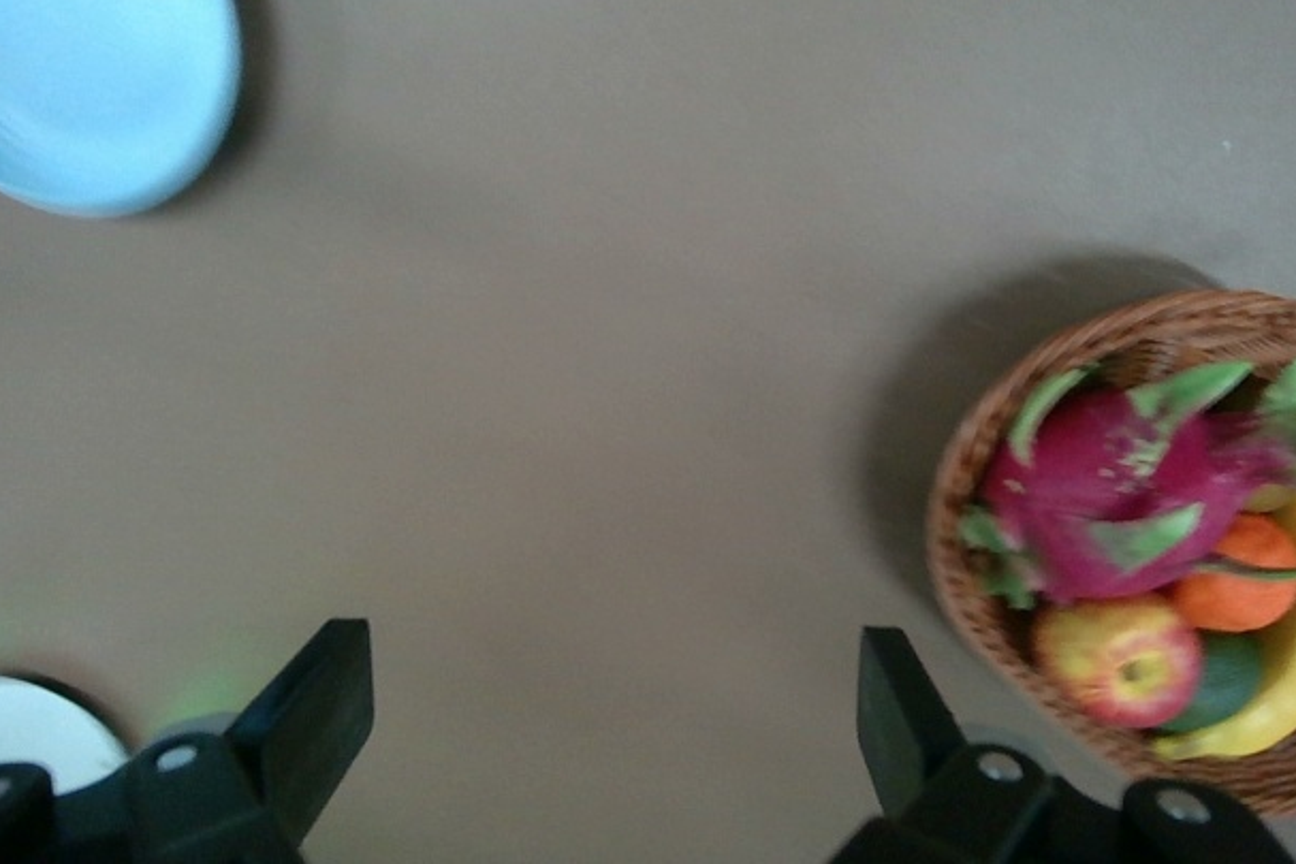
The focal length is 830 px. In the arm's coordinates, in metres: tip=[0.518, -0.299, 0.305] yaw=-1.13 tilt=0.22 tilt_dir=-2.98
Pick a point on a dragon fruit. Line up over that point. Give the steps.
Dragon fruit: pixel (1115, 489)
Going straight down, the gripper lands at: (681, 309)
Error right in the image ≈ 0.195 m
Error up in the image ≈ -0.058 m
Image right, in the arm's axes = (cos(yaw), sin(yaw)) = (cos(-1.13), sin(-1.13)) = (0.427, -0.904)
Image up, in the arm's axes = (-sin(yaw), cos(yaw)) = (0.904, 0.427)
Move = error right × image right + error up × image up = 0.195 × (0.427, -0.904) + (-0.058) × (0.904, 0.427) = (0.031, -0.201) m
Target = tip + move = (0.518, -0.299) + (0.031, -0.201) = (0.549, -0.500) m
Distance to move = √(0.031² + (-0.201)²) = 0.203 m
Already lined up (within 0.02 m)? 0.203 ≥ 0.02, so no
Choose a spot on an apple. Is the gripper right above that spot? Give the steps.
Apple: pixel (1124, 656)
Going straight down, the gripper lands at: (681, 309)
Error right in the image ≈ 0.216 m
Error up in the image ≈ -0.152 m
Image right, in the arm's axes = (cos(yaw), sin(yaw)) = (cos(-1.13), sin(-1.13)) = (0.427, -0.904)
Image up, in the arm's axes = (-sin(yaw), cos(yaw)) = (0.904, 0.427)
Move = error right × image right + error up × image up = 0.216 × (0.427, -0.904) + (-0.152) × (0.904, 0.427) = (-0.045, -0.260) m
Target = tip + move = (0.518, -0.299) + (-0.045, -0.260) = (0.473, -0.559) m
Distance to move = √((-0.045)² + (-0.260)²) = 0.264 m
Lined up (within 0.02 m)? 0.264 ≥ 0.02, so no
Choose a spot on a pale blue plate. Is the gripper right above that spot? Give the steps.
Pale blue plate: pixel (109, 26)
Going straight down, the gripper lands at: (681, 309)
Error right in the image ≈ -0.294 m
Error up in the image ≈ 0.155 m
Image right, in the arm's axes = (cos(yaw), sin(yaw)) = (cos(-1.13), sin(-1.13)) = (0.427, -0.904)
Image up, in the arm's axes = (-sin(yaw), cos(yaw)) = (0.904, 0.427)
Move = error right × image right + error up × image up = -0.294 × (0.427, -0.904) + 0.155 × (0.904, 0.427) = (0.015, 0.332) m
Target = tip + move = (0.518, -0.299) + (0.015, 0.332) = (0.533, 0.033) m
Distance to move = √(0.015² + 0.332²) = 0.332 m
Lined up (within 0.02 m)? 0.332 ≥ 0.02, so no
